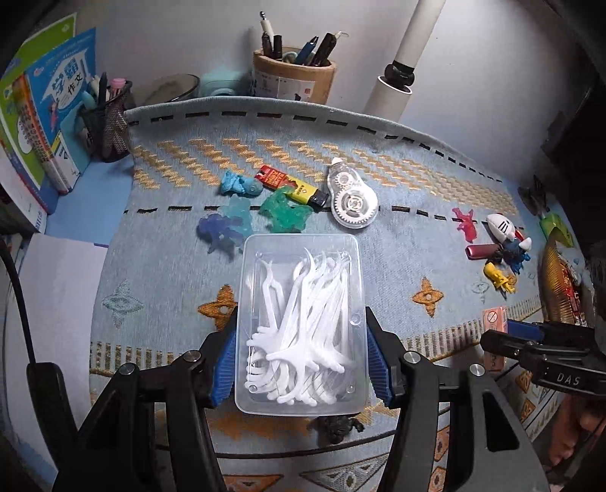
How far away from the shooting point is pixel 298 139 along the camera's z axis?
258 mm

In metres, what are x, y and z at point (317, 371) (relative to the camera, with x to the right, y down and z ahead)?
(0.007, 0.051, 0.091)

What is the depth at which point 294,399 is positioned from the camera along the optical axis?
0.279 feet

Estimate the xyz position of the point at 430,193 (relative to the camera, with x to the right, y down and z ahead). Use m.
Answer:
(0.176, -0.079, 0.272)

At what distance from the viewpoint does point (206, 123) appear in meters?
0.213

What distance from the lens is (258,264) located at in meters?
0.116

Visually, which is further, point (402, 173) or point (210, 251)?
point (402, 173)

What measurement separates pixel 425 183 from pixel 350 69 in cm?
19.1

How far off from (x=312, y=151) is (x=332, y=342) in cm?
23.3

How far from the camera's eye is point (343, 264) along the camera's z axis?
0.388 feet

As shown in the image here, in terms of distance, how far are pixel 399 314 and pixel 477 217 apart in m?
0.243

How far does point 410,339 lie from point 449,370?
5.72 inches

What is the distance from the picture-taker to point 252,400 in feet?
0.278

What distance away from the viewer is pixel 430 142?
291 millimetres

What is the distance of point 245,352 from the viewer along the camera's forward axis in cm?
9.4

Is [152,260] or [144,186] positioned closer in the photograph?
[152,260]

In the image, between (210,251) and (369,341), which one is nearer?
(369,341)
